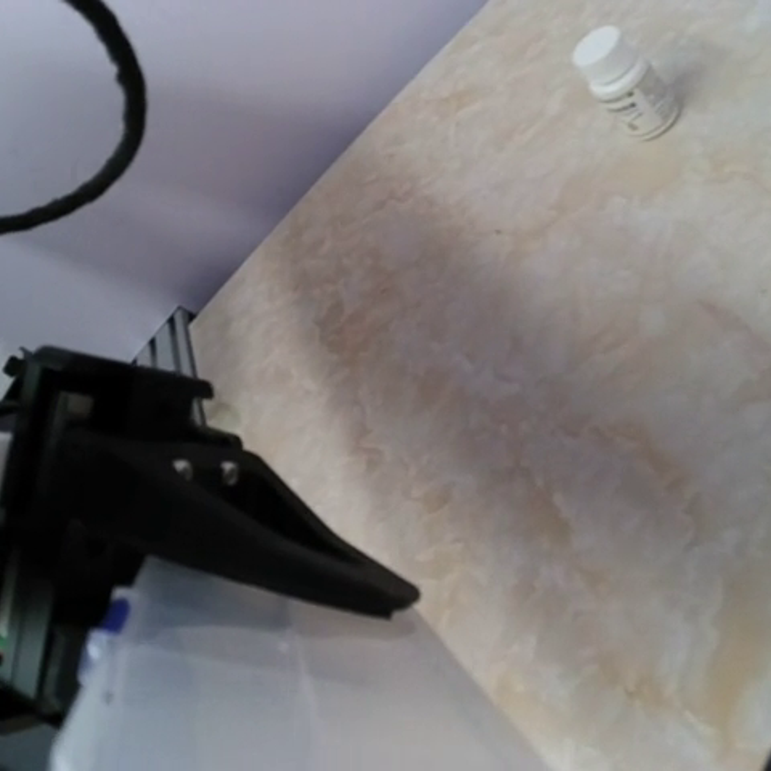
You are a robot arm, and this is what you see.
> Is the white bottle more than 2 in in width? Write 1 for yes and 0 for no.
0
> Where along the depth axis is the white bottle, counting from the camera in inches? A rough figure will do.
Roughly 15 in from the viewpoint.
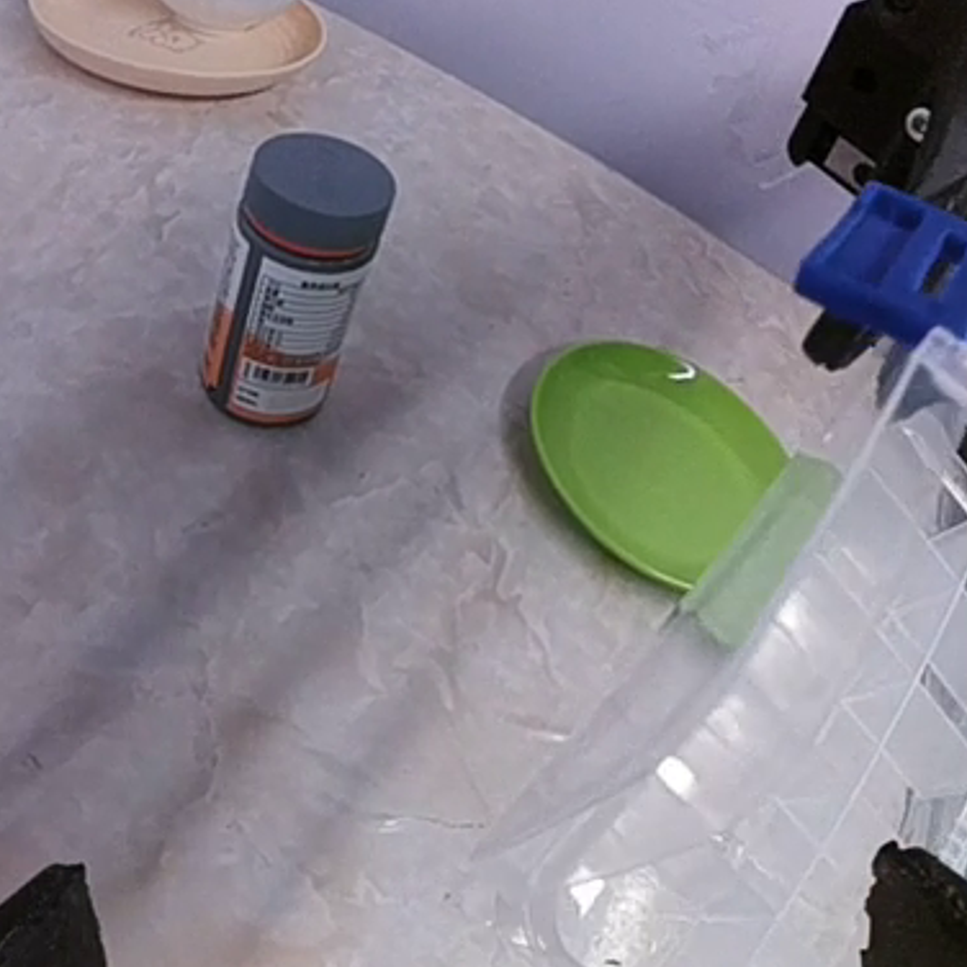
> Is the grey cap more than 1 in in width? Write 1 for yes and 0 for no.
1
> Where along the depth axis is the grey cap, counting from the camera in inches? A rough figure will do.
Roughly 11 in from the viewpoint.
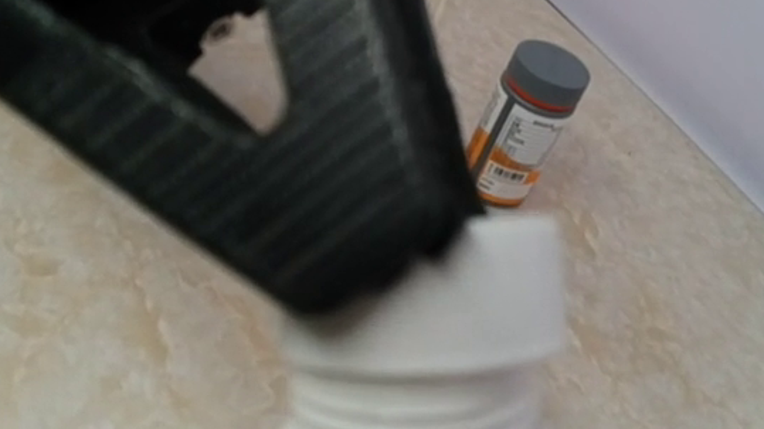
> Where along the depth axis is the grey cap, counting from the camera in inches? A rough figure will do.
Roughly 17 in from the viewpoint.
